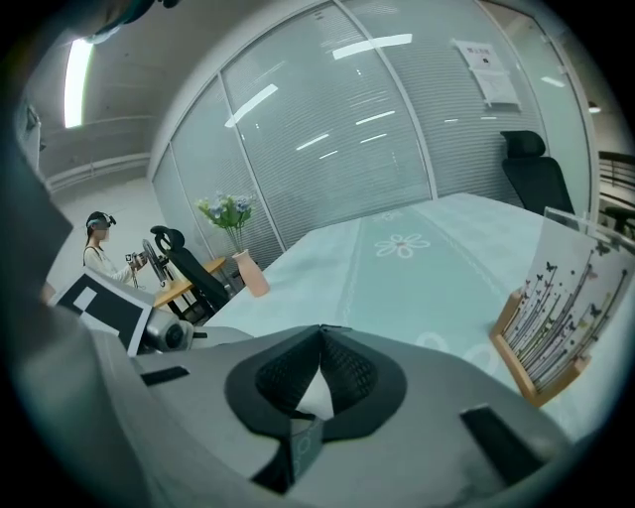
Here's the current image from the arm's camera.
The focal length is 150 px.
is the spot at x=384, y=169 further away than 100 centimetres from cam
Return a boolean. False
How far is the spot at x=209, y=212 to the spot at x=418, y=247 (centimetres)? Just about 54.0 centimetres.
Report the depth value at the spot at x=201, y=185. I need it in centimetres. 121.2 centimetres.
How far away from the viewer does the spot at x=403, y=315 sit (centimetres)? That's 19.1 centimetres.
